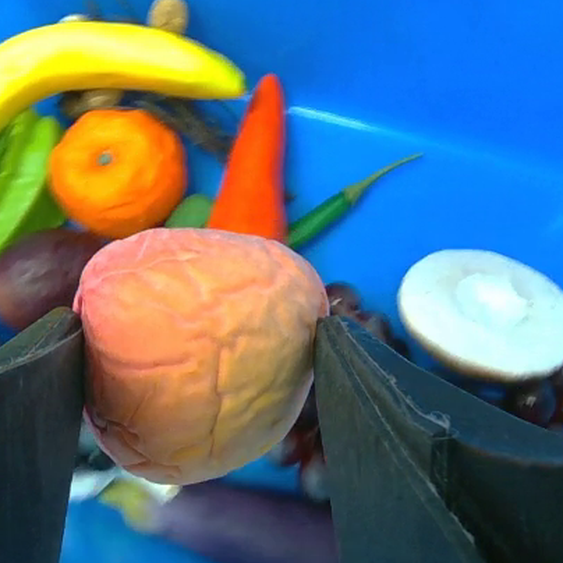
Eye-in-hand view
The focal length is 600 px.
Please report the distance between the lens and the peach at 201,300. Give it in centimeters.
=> 12.0 centimeters.
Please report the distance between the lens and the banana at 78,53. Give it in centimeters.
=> 30.3 centimeters.
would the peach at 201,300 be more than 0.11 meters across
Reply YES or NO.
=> NO.
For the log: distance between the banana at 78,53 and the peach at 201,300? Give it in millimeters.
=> 223 millimeters.
